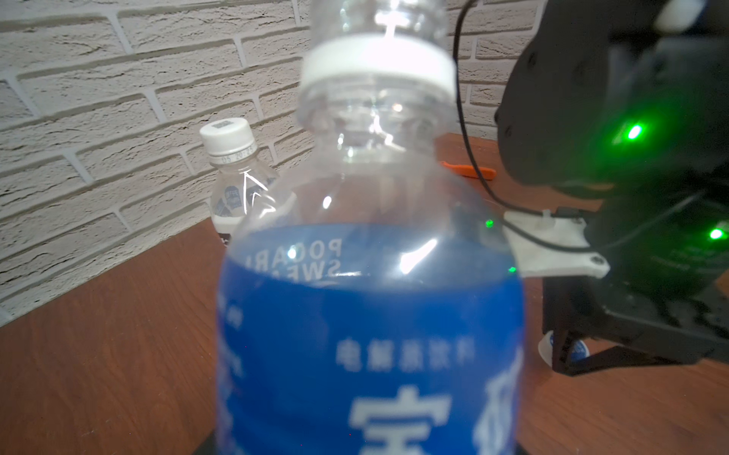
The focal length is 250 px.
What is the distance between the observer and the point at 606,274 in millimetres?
135

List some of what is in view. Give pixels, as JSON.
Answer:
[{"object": "blue-labelled bottle", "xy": [370, 315]}, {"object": "blue cap", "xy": [577, 349]}]

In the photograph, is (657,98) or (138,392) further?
(138,392)

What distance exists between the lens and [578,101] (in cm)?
9.4

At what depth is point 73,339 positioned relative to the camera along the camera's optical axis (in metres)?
0.336

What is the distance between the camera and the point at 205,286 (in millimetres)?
374

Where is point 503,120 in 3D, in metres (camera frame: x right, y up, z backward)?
(0.073, 0.054, -0.130)

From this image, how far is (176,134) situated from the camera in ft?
1.536

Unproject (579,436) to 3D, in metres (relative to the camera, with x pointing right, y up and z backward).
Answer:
(0.174, -0.148, -0.201)

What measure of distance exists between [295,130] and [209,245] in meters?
0.337

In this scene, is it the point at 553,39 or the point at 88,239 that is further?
the point at 88,239

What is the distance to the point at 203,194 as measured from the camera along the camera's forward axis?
0.534 metres

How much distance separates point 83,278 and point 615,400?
0.733 m

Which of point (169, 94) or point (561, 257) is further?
point (169, 94)

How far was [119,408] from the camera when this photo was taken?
261 millimetres

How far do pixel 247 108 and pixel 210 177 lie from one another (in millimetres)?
157

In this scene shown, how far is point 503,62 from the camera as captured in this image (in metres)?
0.583

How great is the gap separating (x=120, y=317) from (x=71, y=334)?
6.1 centimetres
